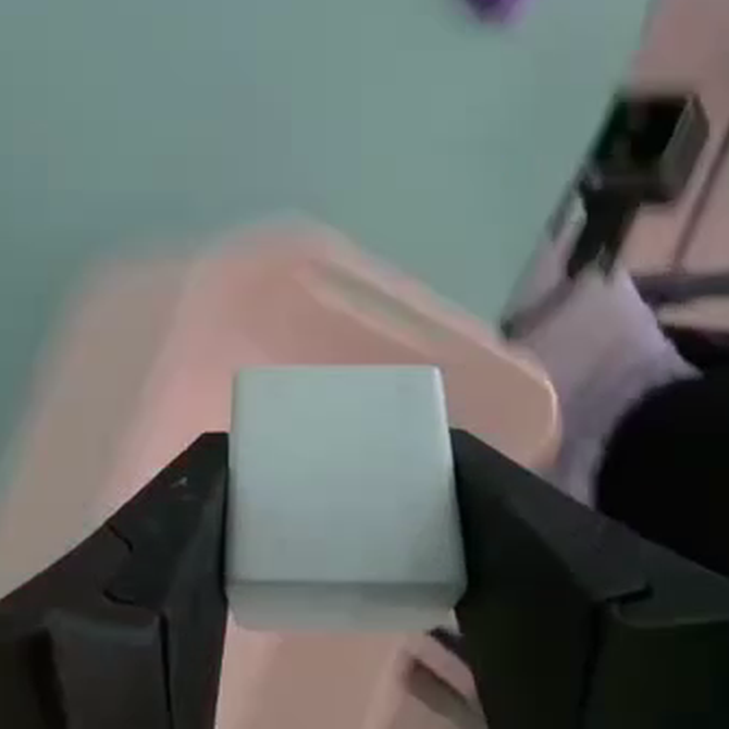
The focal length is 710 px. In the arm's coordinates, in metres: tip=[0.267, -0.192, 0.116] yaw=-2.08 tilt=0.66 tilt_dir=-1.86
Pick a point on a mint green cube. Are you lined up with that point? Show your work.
Mint green cube: at (342, 468)
Going straight down, the gripper lands at: (36, 336)
Error right in the picture ≈ -0.010 m, after correcting for the viewing angle (in raw pixels, the point is right of the landing spot)
Error up in the picture ≈ 0.007 m, after correcting for the viewing angle (in raw pixels, the point is below the landing spot)
Picture right, in the arm's axes = (cos(yaw), sin(yaw)) = (cos(-2.08), sin(-2.08)) = (-0.487, -0.873)
Picture up, in the arm's axes = (-sin(yaw), cos(yaw)) = (0.873, -0.487)
Move = error right * picture right + error up * picture up = -0.010 * (-0.487, -0.873) + 0.007 * (0.873, -0.487) = (0.011, 0.005) m
Target = tip + move = (0.267, -0.192) + (0.011, 0.005) = (0.278, -0.187) m
Distance to move = sqrt(0.011^2 + 0.005^2) = 0.012 m
Lined up (within 0.02 m)? 0.012 < 0.02, so yes
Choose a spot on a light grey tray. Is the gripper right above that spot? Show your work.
Light grey tray: at (216, 360)
Going straight down, the gripper lands at: (36, 336)
Error right in the picture ≈ 0.058 m
Error up in the picture ≈ -0.014 m
Picture right, in the arm's axes = (cos(yaw), sin(yaw)) = (cos(-2.08), sin(-2.08)) = (-0.487, -0.873)
Picture up, in the arm's axes = (-sin(yaw), cos(yaw)) = (0.873, -0.487)
Move = error right * picture right + error up * picture up = 0.058 * (-0.487, -0.873) + (-0.014) * (0.873, -0.487) = (-0.040, -0.044) m
Target = tip + move = (0.267, -0.192) + (-0.040, -0.044) = (0.227, -0.236) m
Distance to move = sqrt((-0.040)^2 + (-0.044)^2) = 0.059 m
Lined up (within 0.02 m)? 0.059 >= 0.02, so no
